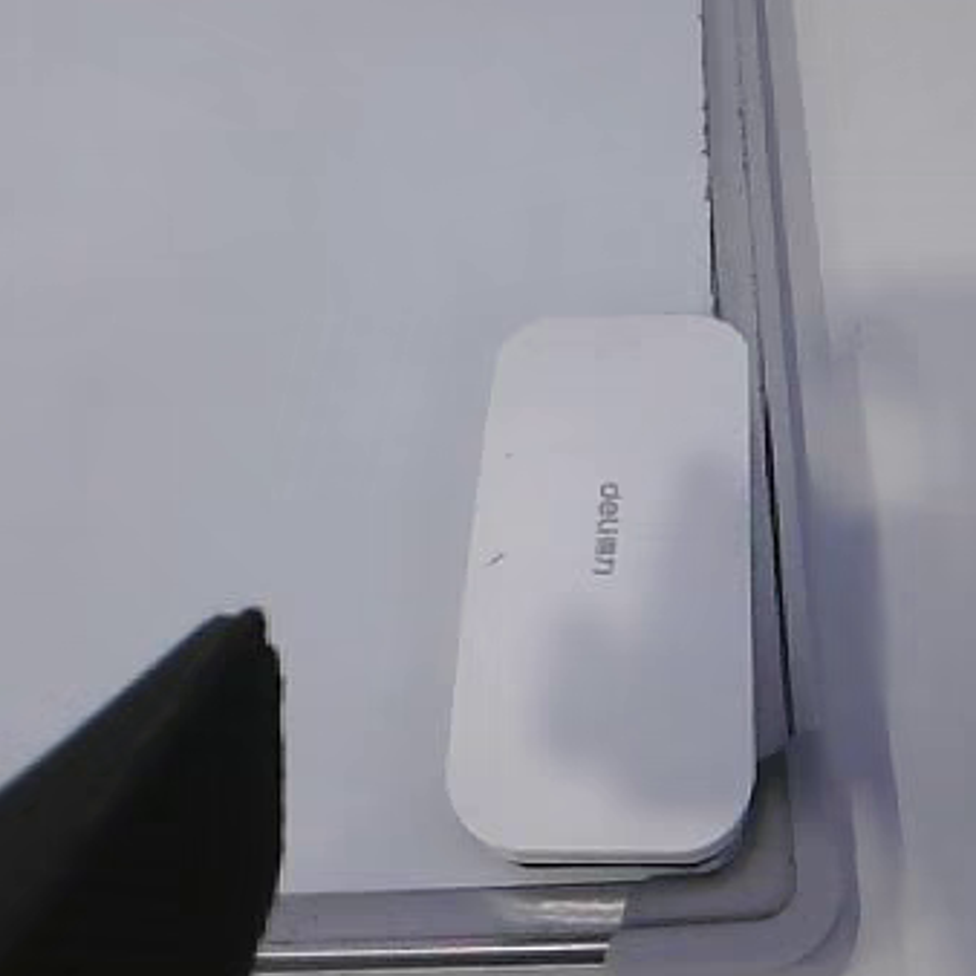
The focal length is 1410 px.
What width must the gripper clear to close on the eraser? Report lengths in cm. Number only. 6.1
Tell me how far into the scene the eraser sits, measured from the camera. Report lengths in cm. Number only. 29.9
